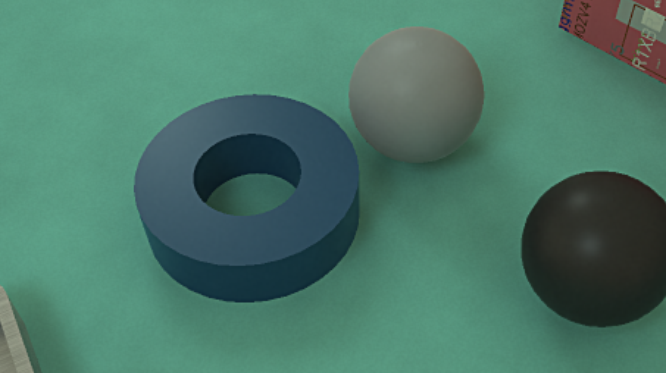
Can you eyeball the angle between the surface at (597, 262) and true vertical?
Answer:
42°.
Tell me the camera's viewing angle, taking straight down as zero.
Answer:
39°.
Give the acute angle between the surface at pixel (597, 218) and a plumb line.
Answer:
69°.
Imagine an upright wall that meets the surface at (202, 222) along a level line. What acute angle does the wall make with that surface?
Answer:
90°.
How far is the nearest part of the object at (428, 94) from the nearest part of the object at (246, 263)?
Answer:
0.5 cm.
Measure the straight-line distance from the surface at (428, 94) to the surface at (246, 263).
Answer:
7.2 cm.
